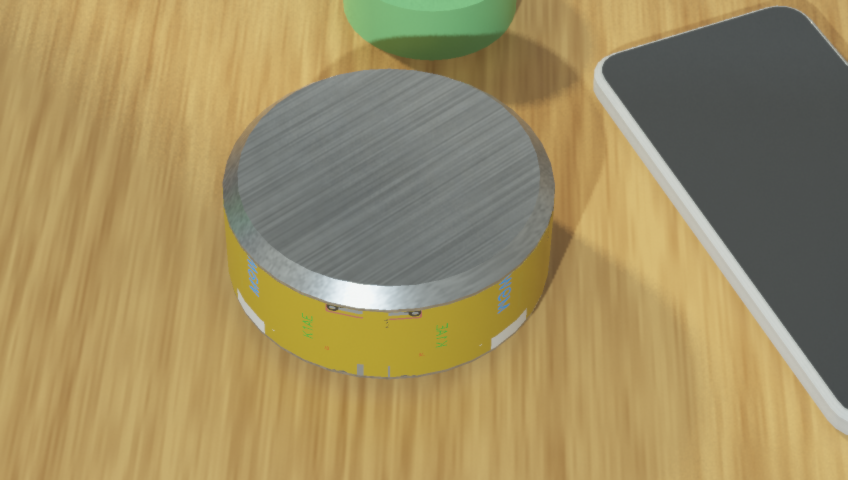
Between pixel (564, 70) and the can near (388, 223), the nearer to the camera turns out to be the can near (388, 223).
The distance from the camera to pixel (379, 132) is 0.543 m.
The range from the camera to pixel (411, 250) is 0.516 m.
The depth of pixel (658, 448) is 0.520 m.
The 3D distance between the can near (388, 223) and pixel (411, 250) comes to 0.011 m.
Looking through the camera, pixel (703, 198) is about 0.566 m away.
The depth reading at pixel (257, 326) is 0.538 m.
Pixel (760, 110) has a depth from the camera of 0.589 m.
